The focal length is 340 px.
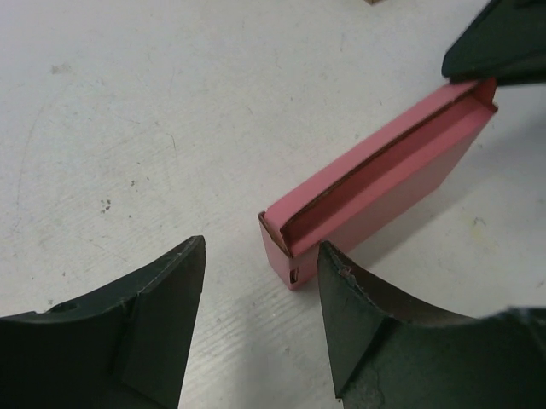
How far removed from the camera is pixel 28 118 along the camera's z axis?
0.983 feet

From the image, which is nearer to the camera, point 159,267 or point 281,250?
point 159,267

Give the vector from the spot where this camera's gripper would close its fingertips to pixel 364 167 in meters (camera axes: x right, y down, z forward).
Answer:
(0.047, -0.036, 0.002)

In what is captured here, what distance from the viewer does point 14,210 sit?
25.9 centimetres

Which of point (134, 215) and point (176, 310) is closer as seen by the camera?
point (176, 310)

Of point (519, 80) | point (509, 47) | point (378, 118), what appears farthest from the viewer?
point (378, 118)

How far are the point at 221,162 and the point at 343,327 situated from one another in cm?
18.8

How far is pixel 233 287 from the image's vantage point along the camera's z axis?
21.7cm

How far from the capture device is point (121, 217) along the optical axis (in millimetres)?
246

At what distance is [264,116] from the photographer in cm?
27.3

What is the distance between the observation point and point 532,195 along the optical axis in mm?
222

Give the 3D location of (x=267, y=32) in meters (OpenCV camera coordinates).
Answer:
(-0.004, -0.166, 0.316)

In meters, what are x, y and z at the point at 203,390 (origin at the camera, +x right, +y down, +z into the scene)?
(-0.039, 0.106, 0.193)

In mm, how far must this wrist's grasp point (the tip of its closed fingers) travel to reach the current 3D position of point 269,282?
73

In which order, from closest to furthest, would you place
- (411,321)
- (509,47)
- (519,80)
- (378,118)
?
(411,321) → (509,47) → (519,80) → (378,118)

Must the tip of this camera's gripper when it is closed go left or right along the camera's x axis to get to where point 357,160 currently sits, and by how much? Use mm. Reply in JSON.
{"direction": "right", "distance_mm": 43}

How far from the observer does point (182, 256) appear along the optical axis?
0.117 meters

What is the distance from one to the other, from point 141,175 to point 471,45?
22.5cm

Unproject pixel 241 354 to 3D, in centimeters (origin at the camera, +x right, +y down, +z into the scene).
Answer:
(-1.8, 8.7, 19.9)

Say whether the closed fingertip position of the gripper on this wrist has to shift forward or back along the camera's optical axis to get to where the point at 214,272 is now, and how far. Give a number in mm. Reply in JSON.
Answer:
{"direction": "forward", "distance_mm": 72}

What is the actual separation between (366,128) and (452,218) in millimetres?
91

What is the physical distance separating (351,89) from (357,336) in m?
0.239

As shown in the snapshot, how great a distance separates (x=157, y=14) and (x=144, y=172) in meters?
0.194

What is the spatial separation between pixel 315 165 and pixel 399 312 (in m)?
0.184

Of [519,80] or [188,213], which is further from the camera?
[188,213]

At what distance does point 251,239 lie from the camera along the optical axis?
229 mm

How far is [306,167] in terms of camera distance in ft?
0.815
